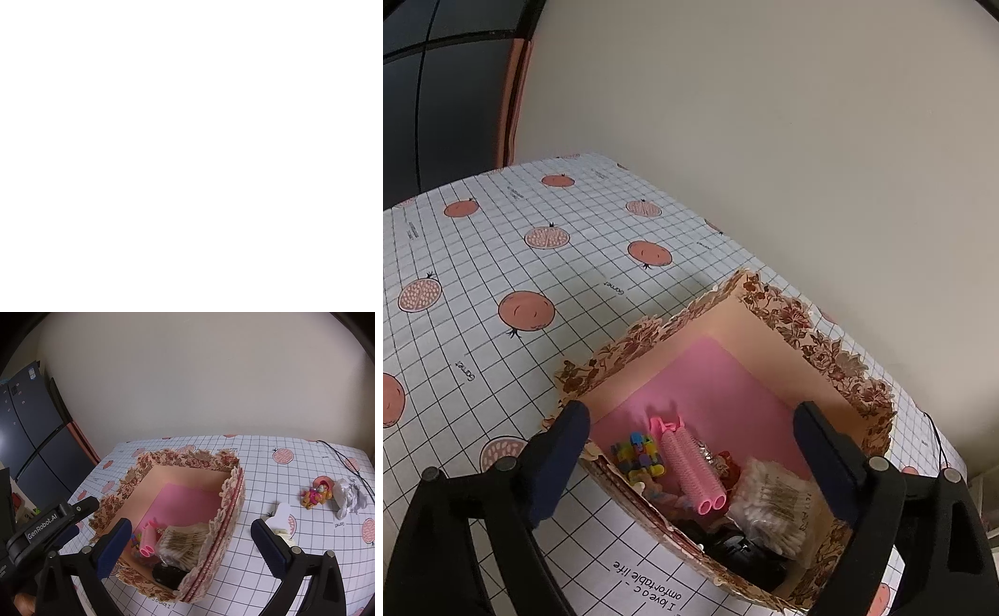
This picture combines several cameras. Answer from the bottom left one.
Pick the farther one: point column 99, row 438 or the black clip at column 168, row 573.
Point column 99, row 438 sits farther back.
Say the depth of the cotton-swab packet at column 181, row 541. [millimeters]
Its depth is about 195mm.
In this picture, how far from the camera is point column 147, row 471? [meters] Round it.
Estimated at 0.35m.
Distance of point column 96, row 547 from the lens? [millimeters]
67mm.
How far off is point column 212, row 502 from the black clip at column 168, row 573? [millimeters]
It's about 183mm.
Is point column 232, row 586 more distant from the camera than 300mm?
No
